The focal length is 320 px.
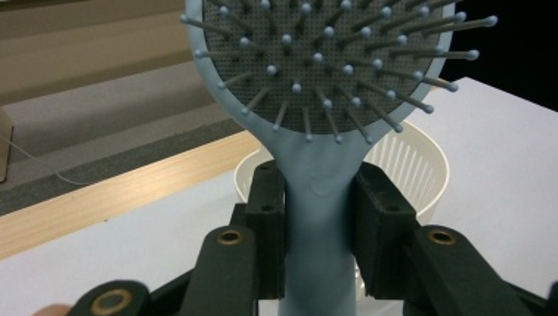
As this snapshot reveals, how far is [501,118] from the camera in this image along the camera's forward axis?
0.461 metres

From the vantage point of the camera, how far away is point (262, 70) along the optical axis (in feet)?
0.267

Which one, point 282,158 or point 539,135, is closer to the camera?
point 282,158

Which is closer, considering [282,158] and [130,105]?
[282,158]

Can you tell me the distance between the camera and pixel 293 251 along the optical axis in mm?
93

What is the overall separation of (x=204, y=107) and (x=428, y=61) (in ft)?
6.299

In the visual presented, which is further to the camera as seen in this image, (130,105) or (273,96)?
(130,105)

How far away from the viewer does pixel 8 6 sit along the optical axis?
47.90 inches

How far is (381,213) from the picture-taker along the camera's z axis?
7.4 cm

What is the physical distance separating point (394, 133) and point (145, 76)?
7.569ft

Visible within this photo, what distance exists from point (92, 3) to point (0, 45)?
0.373 metres

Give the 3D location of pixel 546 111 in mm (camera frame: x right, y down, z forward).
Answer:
(408, -71, 471)

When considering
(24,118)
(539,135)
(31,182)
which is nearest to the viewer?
(539,135)

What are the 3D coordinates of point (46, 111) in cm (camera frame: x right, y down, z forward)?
(-137.4, -27.5, 193.4)

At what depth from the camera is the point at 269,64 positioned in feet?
0.265

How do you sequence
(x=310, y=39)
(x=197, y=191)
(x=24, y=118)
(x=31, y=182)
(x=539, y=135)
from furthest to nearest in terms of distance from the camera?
(x=24, y=118) → (x=31, y=182) → (x=539, y=135) → (x=197, y=191) → (x=310, y=39)

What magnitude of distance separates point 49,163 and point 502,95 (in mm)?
1790

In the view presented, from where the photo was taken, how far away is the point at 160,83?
2.189m

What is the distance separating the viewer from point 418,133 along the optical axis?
0.267m

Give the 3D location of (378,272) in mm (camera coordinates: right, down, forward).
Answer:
(25, 28, 78)

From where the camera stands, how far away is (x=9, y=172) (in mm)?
1508

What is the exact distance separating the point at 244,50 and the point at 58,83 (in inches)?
65.94
